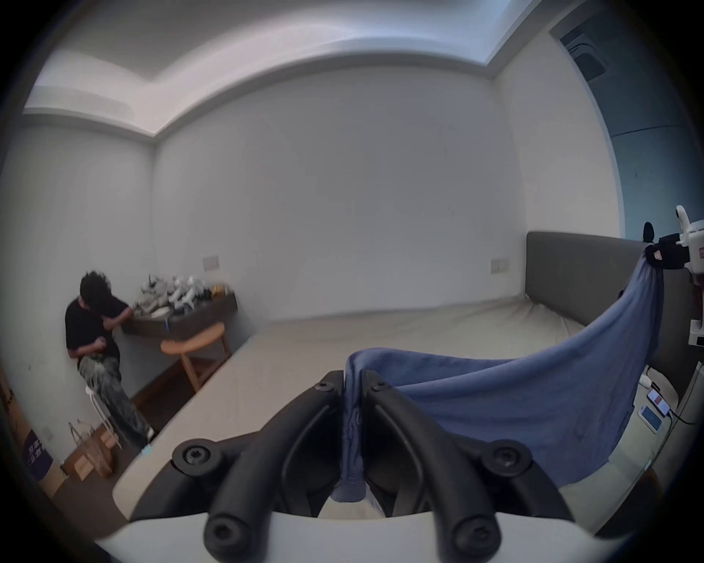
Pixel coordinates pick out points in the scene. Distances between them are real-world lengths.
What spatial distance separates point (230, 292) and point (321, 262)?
0.782 metres

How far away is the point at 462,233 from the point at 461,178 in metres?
0.390

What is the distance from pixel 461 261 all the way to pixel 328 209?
38.30 inches

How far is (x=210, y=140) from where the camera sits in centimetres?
120.0

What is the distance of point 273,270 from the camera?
1.409 m

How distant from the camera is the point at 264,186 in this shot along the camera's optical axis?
1279 millimetres

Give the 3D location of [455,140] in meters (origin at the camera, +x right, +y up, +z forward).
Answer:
(0.731, 1.001, 1.126)

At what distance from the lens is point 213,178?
4.184 ft

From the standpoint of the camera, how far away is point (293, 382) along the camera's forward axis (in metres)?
0.776

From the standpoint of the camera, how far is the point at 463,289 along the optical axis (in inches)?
53.32

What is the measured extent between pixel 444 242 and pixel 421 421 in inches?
55.35

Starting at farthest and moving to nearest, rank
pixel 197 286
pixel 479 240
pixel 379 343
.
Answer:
1. pixel 479 240
2. pixel 197 286
3. pixel 379 343

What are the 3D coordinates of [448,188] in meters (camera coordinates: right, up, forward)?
(0.648, 0.634, 1.213)

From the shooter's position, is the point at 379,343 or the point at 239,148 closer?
the point at 379,343

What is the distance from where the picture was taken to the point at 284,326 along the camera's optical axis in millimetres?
1351

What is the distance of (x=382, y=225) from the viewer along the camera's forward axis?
4.263 ft

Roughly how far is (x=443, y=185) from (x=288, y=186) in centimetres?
103.9

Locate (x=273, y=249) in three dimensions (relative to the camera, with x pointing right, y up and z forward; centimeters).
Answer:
(-54.7, 23.3, 137.4)

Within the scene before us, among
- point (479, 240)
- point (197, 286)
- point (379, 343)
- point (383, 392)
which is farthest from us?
point (479, 240)

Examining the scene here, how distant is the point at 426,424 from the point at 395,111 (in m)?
1.648

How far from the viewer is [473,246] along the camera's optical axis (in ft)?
4.217

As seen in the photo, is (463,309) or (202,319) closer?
(202,319)

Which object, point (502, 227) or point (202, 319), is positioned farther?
point (502, 227)
